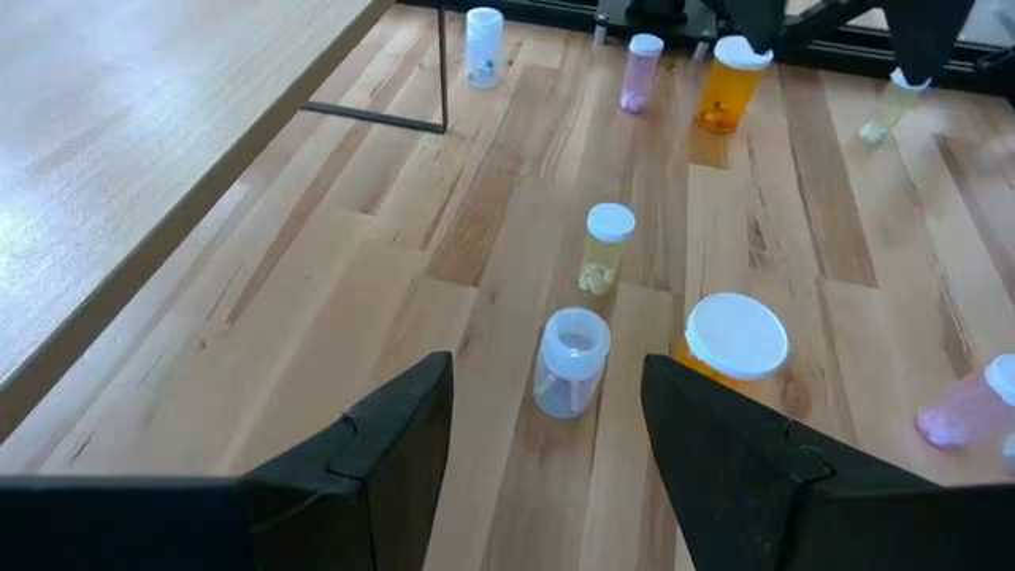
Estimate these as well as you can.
The real width of the white cap at x=735, y=335 is roughly 4.5 cm.
Of the white cap at x=735, y=335 and the pale lavender bottle at x=646, y=45, nearest the camera position is the white cap.
